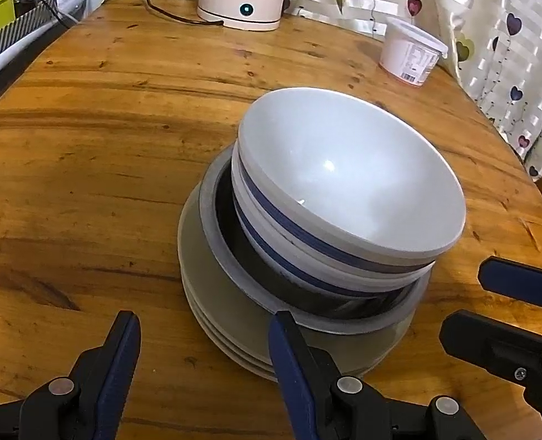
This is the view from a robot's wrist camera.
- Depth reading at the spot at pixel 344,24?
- 26.2 inches
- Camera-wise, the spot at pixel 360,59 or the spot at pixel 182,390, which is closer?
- The spot at pixel 182,390
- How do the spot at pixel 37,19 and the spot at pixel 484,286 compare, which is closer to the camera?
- The spot at pixel 484,286
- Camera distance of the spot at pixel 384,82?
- 19.2 inches
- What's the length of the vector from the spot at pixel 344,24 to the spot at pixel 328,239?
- 28.5 inches
